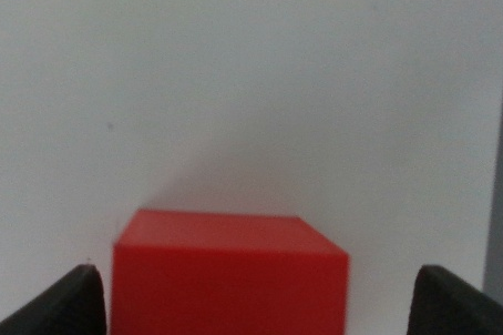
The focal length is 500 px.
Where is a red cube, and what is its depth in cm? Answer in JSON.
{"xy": [231, 300], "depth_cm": 11.1}
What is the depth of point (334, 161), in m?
0.160
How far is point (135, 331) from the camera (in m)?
0.110
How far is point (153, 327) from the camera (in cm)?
11.0
